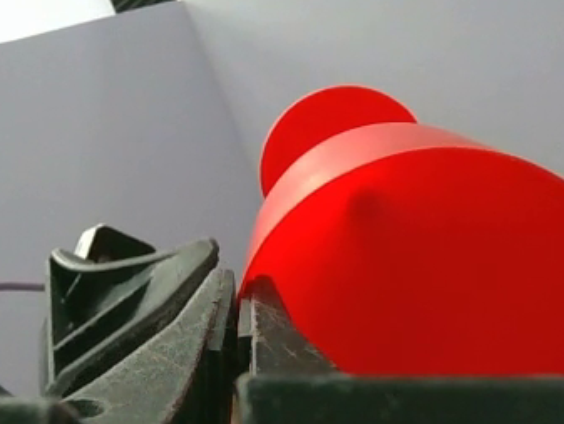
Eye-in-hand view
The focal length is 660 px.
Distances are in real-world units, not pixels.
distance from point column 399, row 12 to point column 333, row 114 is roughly 20 in
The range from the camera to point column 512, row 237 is 6 in.
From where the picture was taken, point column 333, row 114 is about 11 in away.
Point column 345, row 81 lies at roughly 33 in from the camera.
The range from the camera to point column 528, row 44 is 25 in.
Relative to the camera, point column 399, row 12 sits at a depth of 29 in.
